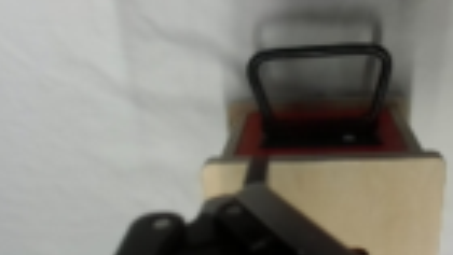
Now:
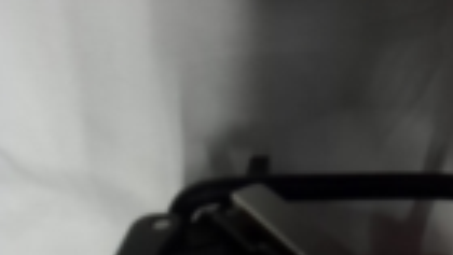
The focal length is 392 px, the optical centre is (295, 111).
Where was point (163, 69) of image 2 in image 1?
out of view
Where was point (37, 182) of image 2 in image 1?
[165, 39]
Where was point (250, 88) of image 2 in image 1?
out of view
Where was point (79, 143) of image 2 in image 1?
[187, 16]
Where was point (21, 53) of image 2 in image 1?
out of view
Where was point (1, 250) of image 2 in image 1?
[144, 81]
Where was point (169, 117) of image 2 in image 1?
out of view
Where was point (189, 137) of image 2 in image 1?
[241, 9]
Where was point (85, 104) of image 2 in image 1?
out of view
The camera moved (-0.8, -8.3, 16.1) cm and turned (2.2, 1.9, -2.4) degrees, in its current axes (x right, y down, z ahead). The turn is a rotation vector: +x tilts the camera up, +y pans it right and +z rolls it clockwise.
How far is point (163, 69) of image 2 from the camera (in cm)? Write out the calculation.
Match in image 1: out of view, so can't triangulate
Depth ≈ 14.9 cm
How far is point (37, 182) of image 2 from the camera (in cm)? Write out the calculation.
Match in image 1: (165, 39)
Lens distortion: small
With the camera's turn undone = (165, 39) rotated by (-2.2, -1.9, 2.4) degrees = (154, 48)
Parallax in y = 48 - 182 = -134 px
Pixels from centre = 48 - 111 = -63 px
Depth = (focal length * move down - pixels from centre * move ahead) / parallax = (392 * (-8.3) - (-63) * 16.1) / (-134) = (-3253.6 - (-1014.3)) / (-134) = -2239.3 / (-134) = 16.7 cm
